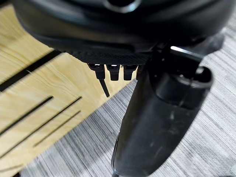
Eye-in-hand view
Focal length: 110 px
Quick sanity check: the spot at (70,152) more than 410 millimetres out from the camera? yes
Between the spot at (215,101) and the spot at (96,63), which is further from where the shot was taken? the spot at (215,101)
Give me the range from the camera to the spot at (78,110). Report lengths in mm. ~410 millimetres
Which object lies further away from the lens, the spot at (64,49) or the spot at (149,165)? the spot at (149,165)
